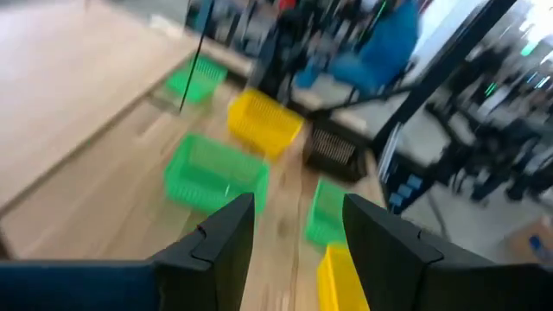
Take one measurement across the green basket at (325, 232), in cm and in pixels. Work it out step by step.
Physical span: about 12.1 cm
Opposite edges: (325, 245), (326, 181)
Apparent span = sqrt((326 - 325)^2 + (245 - 181)^2) = 64 px
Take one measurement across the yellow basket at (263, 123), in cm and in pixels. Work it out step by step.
Physical span: about 14.7 cm
Opposite edges: (233, 104), (291, 141)
Apparent span = sqrt((291 - 233)^2 + (141 - 104)^2) = 69 px
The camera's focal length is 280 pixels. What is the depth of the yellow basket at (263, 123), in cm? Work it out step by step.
Depth = focal length * physical span / apparent span = 280 * 14.7 / 69 = 59.7 cm
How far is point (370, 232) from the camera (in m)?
0.083
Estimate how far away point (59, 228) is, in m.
0.330
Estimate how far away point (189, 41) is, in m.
0.494
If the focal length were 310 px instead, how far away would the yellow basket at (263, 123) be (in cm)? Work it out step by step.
Depth = focal length * physical span / apparent span = 310 * 14.7 / 69 = 66.0 cm
